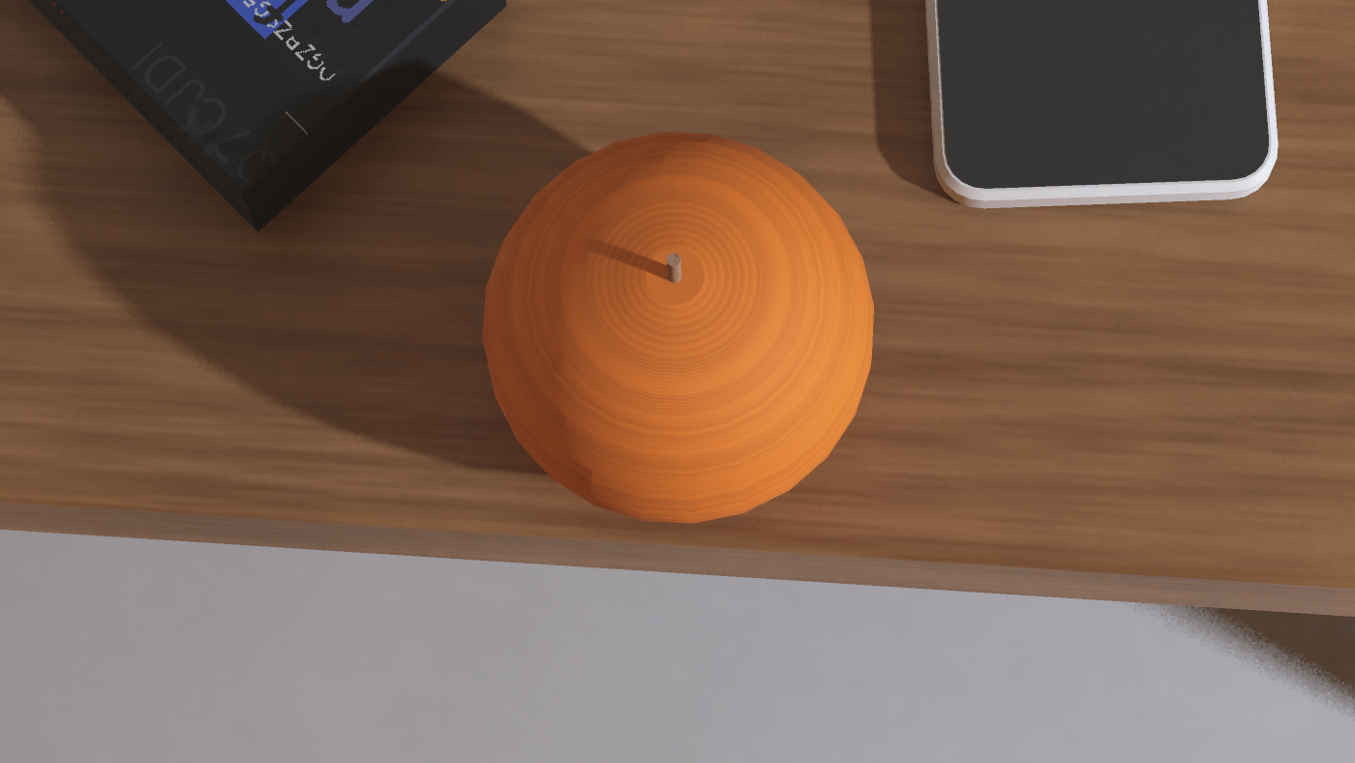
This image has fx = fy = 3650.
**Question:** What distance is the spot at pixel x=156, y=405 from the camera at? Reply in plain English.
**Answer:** The spot at pixel x=156, y=405 appears at a camera distance of 724 mm.

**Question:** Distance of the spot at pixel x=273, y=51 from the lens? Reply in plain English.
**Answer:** The distance from the camera to the spot at pixel x=273, y=51 is 715 mm.

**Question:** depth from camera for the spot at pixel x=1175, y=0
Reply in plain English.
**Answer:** Looking through the camera, the spot at pixel x=1175, y=0 is about 733 mm away.

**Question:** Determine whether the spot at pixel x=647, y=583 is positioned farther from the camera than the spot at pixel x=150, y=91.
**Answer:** yes

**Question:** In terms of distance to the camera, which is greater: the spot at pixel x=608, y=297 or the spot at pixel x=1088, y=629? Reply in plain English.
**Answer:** In terms of distance to the camera, between the spot at pixel x=608, y=297 and the spot at pixel x=1088, y=629 the larger belongs to the spot at pixel x=1088, y=629.

